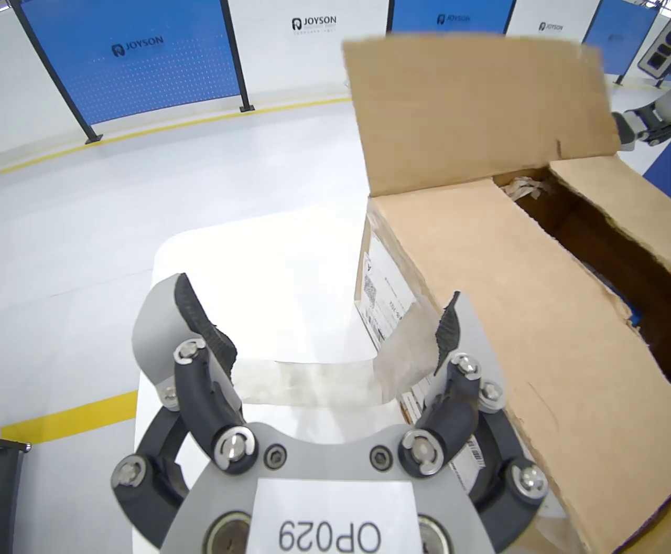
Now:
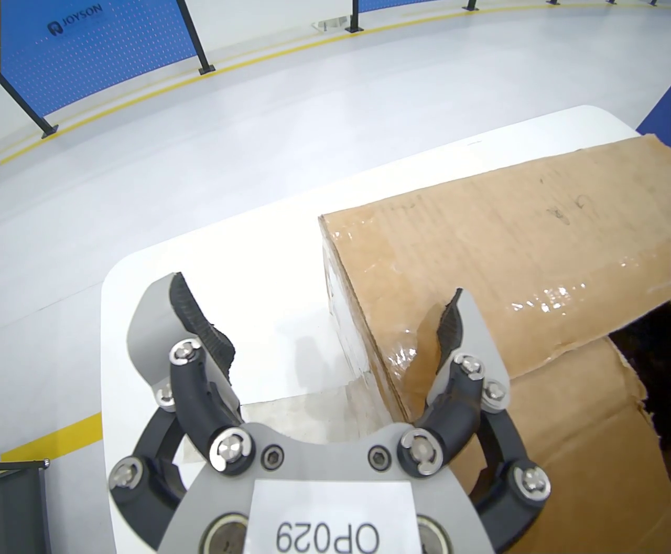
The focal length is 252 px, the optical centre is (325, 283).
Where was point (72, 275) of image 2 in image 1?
[93, 268]
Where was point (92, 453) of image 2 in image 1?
[82, 441]
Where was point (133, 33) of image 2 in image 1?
[187, 67]
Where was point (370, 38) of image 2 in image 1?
hidden
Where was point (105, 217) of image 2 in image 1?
[135, 220]
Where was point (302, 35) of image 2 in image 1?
[334, 90]
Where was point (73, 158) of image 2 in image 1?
[113, 165]
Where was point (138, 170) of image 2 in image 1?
[173, 184]
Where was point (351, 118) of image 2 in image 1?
hidden
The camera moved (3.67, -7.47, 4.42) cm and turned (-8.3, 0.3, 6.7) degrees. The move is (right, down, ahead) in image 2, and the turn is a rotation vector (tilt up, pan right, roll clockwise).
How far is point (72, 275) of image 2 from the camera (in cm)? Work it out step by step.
In image 1: (93, 268)
Lens distortion: too large to triangulate
Estimated depth ≈ 113.3 cm
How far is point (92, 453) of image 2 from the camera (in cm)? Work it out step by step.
In image 1: (82, 441)
Lens distortion: too large to triangulate
Estimated depth ≈ 80.2 cm
